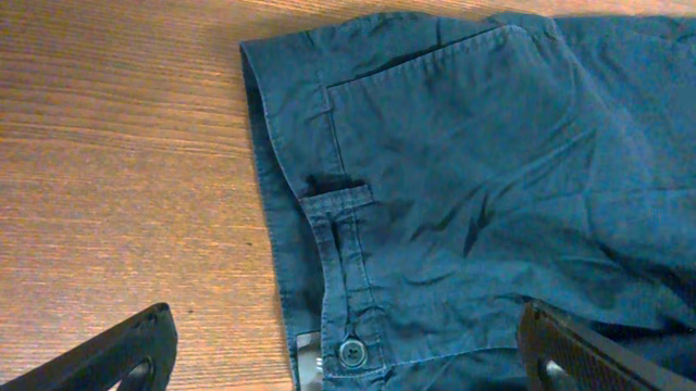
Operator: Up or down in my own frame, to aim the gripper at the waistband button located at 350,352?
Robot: To aim directly at the waistband button located at 350,352, the end effector must shift, in its own frame, down.
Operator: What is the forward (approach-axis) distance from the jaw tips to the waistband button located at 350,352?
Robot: To be level with the waistband button located at 350,352, the gripper must still advance 3.4 in.
